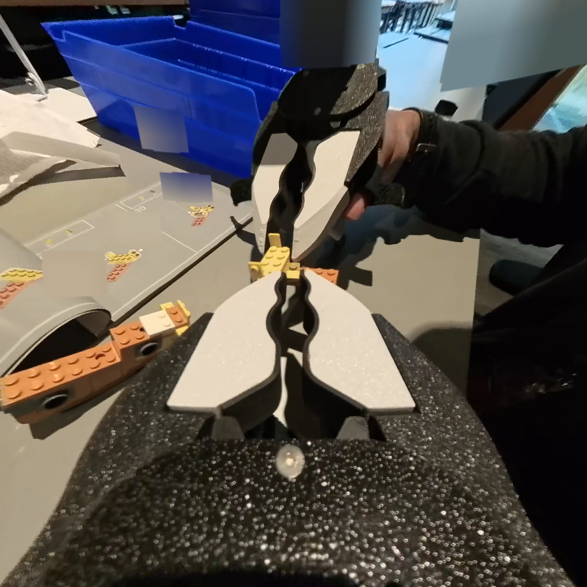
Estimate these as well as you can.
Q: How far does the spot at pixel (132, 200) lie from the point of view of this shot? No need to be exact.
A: Approx. 27 centimetres.
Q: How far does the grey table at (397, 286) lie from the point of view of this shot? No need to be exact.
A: Approx. 25 centimetres.
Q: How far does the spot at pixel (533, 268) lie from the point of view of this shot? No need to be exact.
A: Approx. 39 centimetres.
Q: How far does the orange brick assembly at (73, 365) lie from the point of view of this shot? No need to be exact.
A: Approx. 14 centimetres.
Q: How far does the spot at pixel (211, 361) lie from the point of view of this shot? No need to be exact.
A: Approx. 7 centimetres.
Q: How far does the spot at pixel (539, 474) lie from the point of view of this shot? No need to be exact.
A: Approx. 17 centimetres.
